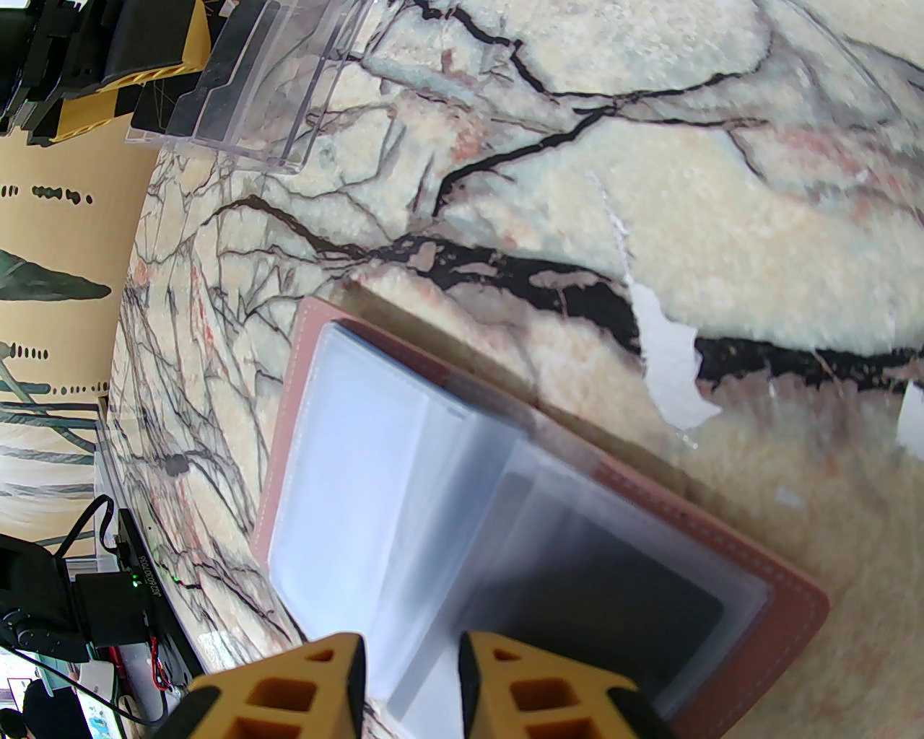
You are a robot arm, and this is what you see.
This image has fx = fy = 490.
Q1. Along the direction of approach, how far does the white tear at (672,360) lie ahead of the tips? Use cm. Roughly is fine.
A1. 2

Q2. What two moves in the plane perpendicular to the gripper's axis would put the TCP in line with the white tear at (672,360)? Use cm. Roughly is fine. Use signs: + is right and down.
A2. 5, -5

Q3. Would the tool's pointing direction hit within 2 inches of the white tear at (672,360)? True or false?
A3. False

